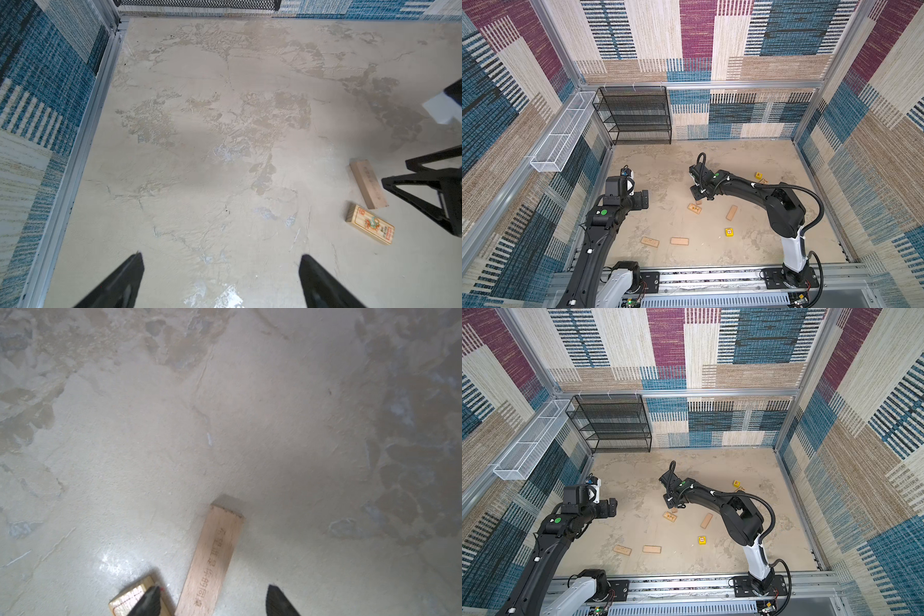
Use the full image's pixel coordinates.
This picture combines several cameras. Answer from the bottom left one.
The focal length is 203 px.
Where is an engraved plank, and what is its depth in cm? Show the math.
Position in the image: (211, 566)
Edges: (192, 559), (226, 571)
Apparent span = √((226 - 192)² + (571 - 559)²) = 36 px
Physical span ≈ 2.5 cm
Distance = focal length · physical span / apparent span = 203 · 2.5 / 36 = 14.1 cm
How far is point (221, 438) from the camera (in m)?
0.151
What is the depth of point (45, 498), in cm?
15.7
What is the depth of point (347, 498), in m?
0.146
